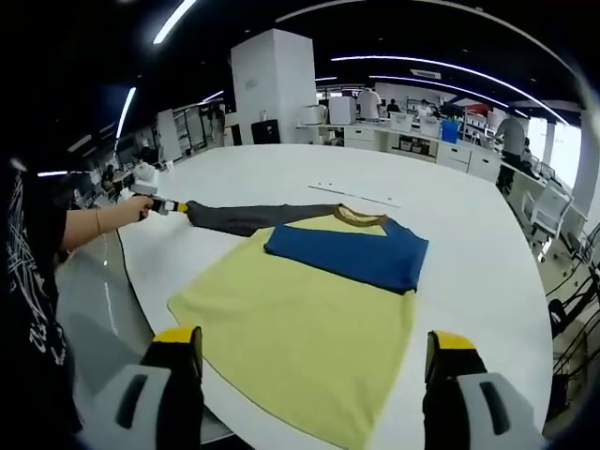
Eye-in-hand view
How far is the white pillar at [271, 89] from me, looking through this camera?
229.7 cm.
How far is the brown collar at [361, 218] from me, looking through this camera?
43.9 cm.
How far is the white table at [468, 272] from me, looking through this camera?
27.3 cm.
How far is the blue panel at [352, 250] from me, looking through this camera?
35.1 cm.
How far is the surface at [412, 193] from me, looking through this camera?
53.6 cm.
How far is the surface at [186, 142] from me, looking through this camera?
505.5 cm.
